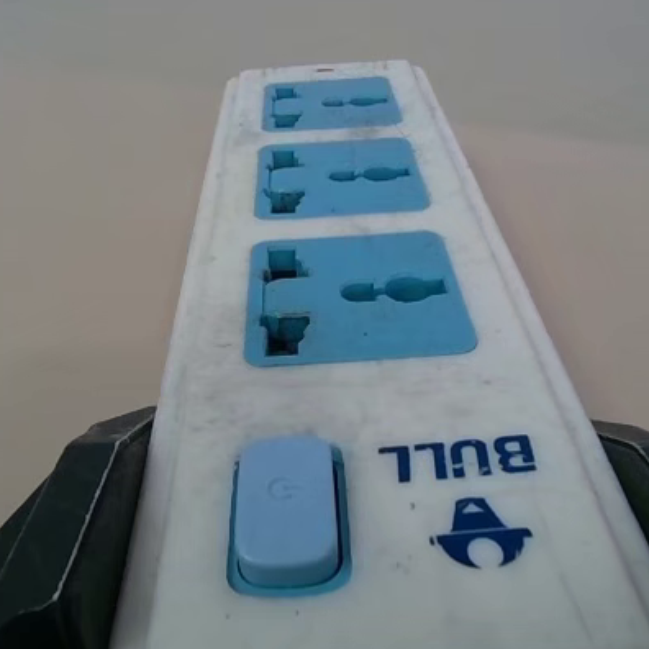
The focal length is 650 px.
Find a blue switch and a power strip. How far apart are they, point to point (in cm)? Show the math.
Blue switch: at (287, 535), depth ≈ 6.7 cm
Power strip: at (385, 521), depth ≈ 7.1 cm
Difference in the image plane ≈ 1.1 cm
Depth difference = 7.1 − 6.7 = 0.4 cm
Distance = √(difference in the image plane² + depth difference²) = √(1.1² + 0.4²) = 1.2 cm
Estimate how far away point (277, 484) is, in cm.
7.1
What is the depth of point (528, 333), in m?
0.092
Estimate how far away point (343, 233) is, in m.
0.114
